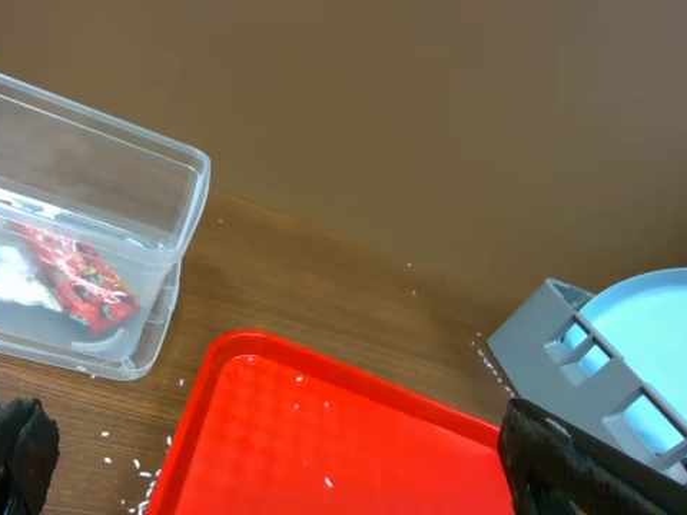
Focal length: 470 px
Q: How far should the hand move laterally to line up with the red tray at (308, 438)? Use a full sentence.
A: Measured left/right from the fingertips, the red tray at (308, 438) sits 2.2 centimeters to the right.
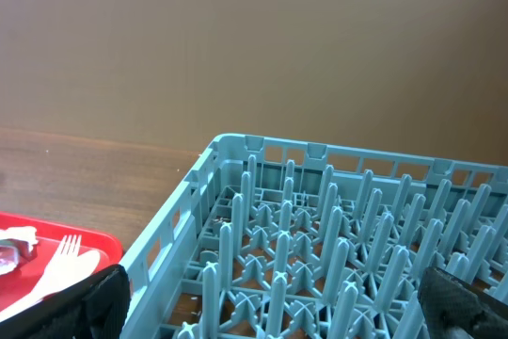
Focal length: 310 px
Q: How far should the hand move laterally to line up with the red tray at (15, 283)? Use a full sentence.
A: Measured left/right from the fingertips, the red tray at (15, 283) sits 25.8 centimeters to the left.
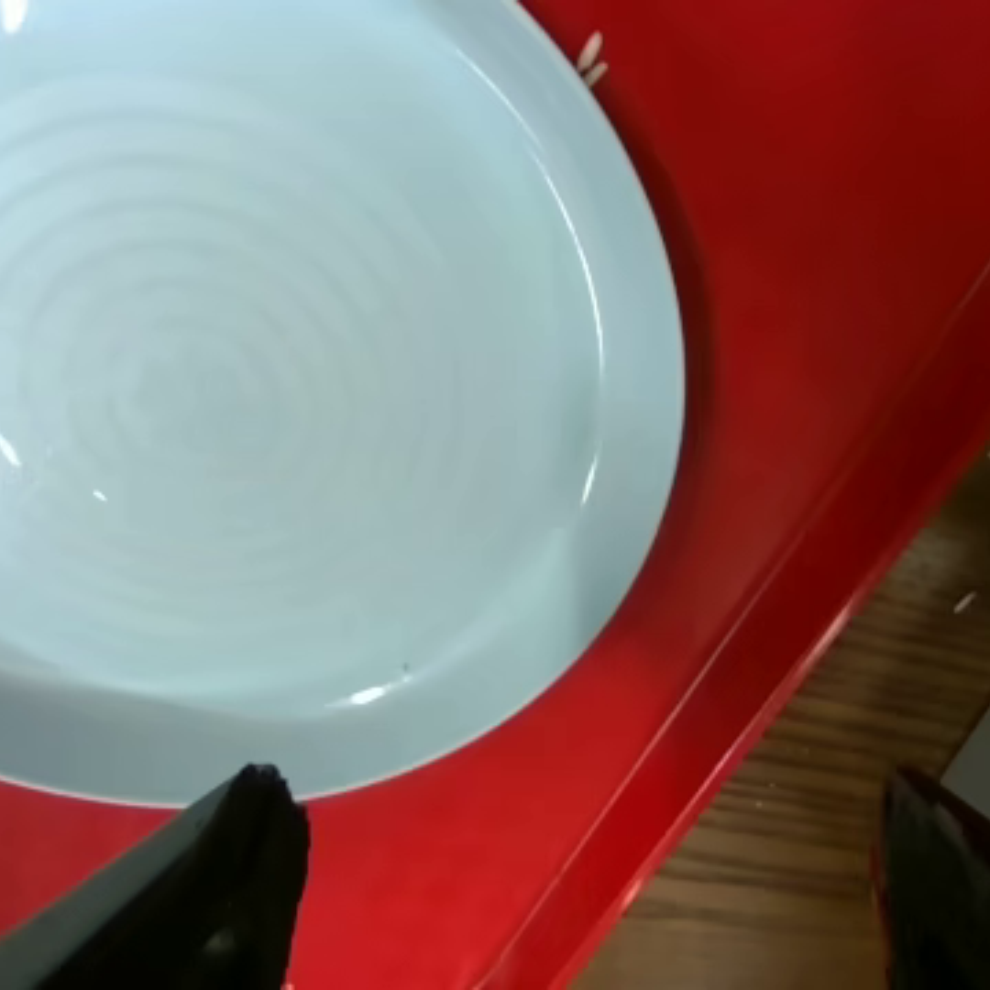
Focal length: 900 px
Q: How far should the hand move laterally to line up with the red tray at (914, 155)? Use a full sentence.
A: Measured left/right from the fingertips, the red tray at (914, 155) sits 6.4 centimeters to the right.
